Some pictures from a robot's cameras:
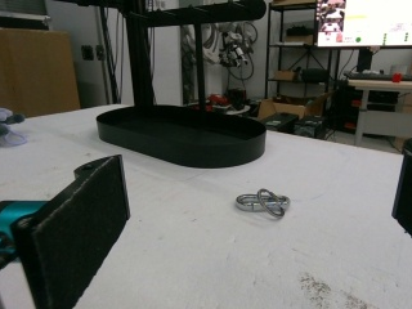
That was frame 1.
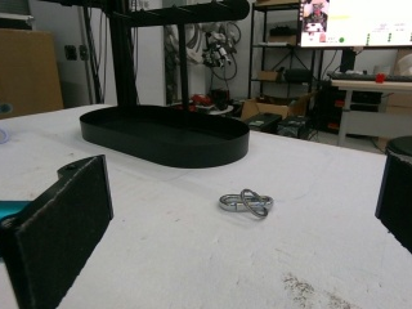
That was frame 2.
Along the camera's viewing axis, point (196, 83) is 3.3 m out.
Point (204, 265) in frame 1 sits 0.2 m from the camera.
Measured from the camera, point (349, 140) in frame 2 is 2.6 m away.
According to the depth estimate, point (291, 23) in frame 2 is 3.1 m from the camera.
